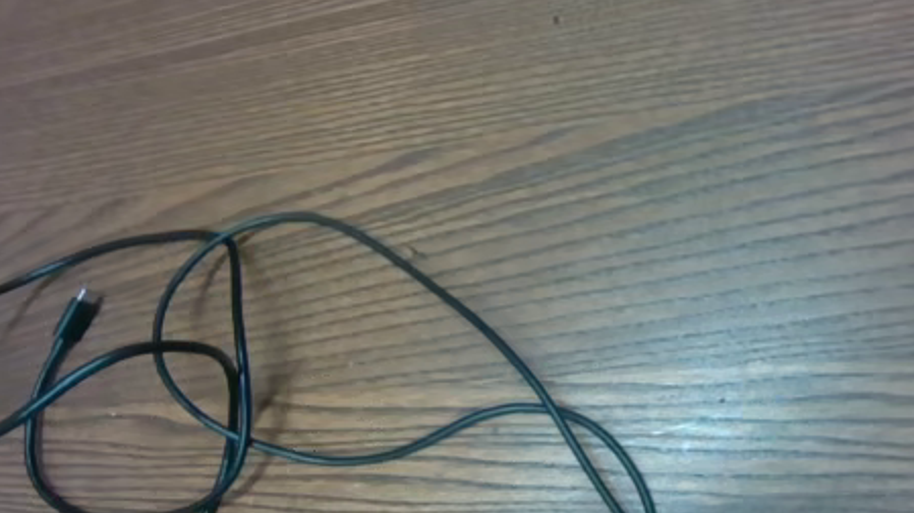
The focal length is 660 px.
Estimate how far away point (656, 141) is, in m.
0.302
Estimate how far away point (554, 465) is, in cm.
27.9
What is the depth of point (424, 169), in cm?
32.8
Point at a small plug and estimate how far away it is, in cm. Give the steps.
Position in the image: (84, 306)
Opposite edges: (65, 340), (90, 294)
Apparent size = √((90 - 65)² + (340 - 294)²) = 52 px
Actual size ≈ 2.8 cm
Distance from the camera = focal length × actual size / apparent size = 660 × 2.8 / 52 = 35.5 cm
